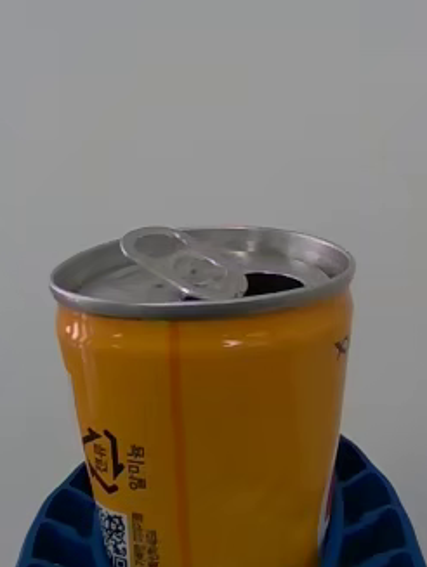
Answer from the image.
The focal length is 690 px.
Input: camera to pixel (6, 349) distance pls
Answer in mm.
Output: 438 millimeters.
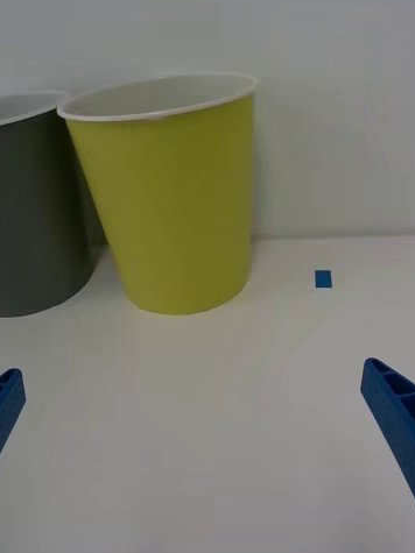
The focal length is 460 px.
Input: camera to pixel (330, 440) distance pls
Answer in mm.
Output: 363 millimeters.
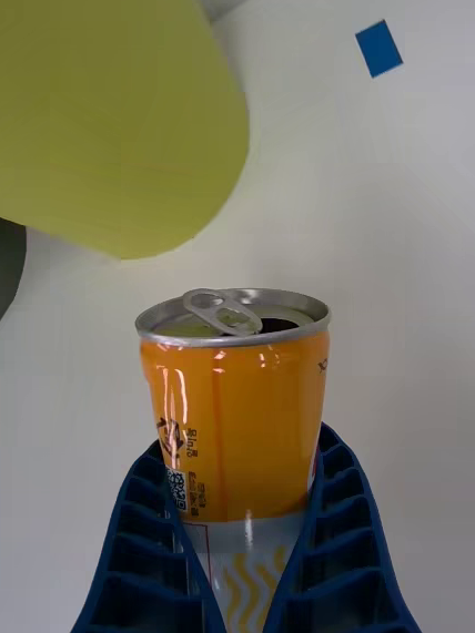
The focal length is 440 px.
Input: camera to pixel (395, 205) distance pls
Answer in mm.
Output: 235 millimeters.
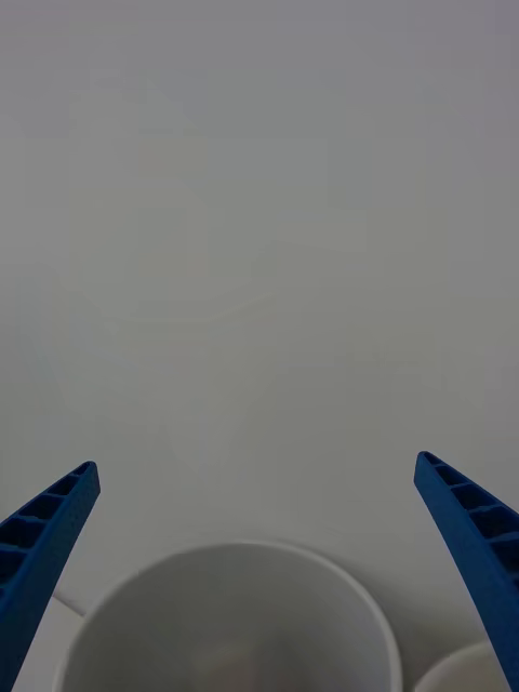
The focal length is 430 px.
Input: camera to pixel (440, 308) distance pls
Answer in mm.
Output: 259 millimeters.
